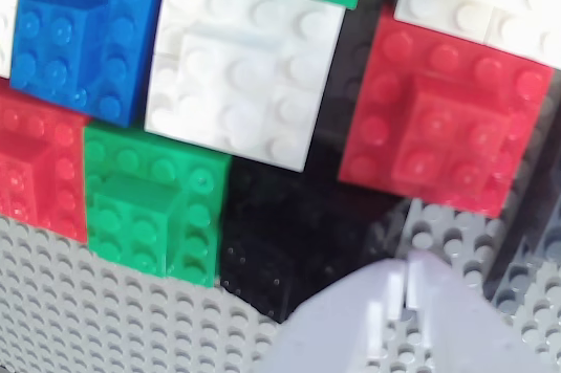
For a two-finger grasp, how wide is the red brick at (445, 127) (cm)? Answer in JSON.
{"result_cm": 3.1}
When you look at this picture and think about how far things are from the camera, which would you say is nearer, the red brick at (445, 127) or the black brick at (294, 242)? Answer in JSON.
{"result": "red brick"}
